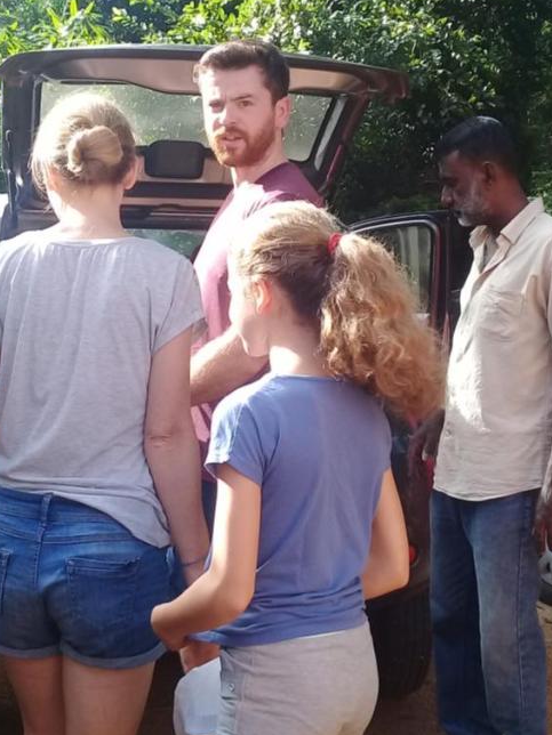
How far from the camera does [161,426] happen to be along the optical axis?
7.95 ft

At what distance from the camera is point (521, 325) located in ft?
11.6

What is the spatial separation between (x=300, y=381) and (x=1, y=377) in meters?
0.67

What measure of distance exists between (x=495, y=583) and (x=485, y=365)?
0.62 m

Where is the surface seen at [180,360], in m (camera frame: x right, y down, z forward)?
(-0.19, -0.02, 2.43)

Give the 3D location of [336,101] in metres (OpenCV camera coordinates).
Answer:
(0.19, -0.85, 3.93)

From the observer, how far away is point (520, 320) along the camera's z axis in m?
3.54

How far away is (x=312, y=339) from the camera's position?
2.16 metres

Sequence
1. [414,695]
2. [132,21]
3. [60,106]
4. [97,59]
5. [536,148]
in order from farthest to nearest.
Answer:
[536,148], [132,21], [414,695], [97,59], [60,106]

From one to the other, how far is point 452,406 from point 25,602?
171cm

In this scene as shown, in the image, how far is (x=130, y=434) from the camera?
2408 millimetres

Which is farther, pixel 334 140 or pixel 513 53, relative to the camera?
pixel 513 53

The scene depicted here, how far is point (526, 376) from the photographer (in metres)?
3.54

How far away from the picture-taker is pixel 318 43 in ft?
41.4

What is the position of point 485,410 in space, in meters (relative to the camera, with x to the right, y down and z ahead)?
(0.60, 0.12, 3.56)

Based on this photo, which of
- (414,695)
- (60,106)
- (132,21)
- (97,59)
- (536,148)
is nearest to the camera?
(60,106)

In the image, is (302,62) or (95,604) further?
(302,62)

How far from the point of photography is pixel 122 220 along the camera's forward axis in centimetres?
436

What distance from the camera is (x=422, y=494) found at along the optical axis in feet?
13.4

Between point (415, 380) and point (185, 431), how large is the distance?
1.76ft

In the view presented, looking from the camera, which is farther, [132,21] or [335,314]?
[132,21]

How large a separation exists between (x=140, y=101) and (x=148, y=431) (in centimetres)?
173

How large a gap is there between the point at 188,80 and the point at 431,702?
7.82 ft
